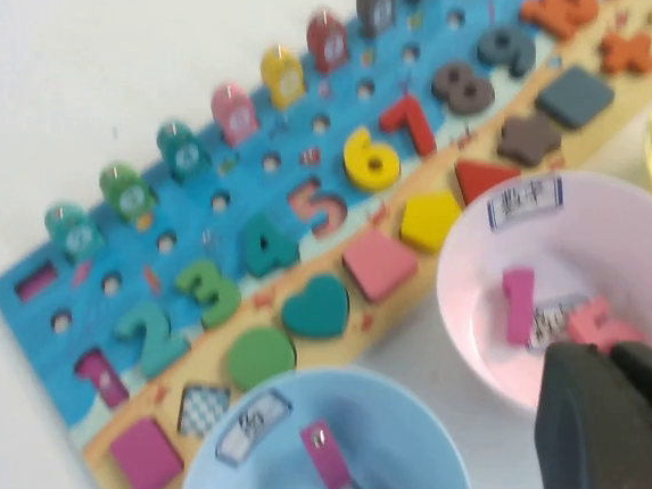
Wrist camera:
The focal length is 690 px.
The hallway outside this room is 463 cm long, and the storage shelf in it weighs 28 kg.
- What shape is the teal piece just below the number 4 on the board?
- Heart
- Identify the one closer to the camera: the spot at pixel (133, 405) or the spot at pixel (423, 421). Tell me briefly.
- The spot at pixel (423, 421) is nearer the lens.
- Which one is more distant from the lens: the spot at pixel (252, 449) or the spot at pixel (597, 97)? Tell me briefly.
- The spot at pixel (597, 97) is deeper.
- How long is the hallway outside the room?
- 463 cm
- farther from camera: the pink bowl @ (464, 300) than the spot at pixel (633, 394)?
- yep
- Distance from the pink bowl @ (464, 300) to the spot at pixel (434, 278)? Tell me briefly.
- Around 25 mm.
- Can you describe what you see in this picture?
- A colorful wooden puzzle board with numbers and shapes lies on a white surface beside a pink bowl and a light blue bowl that hold small pieces.
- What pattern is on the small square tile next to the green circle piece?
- A checkered pattern
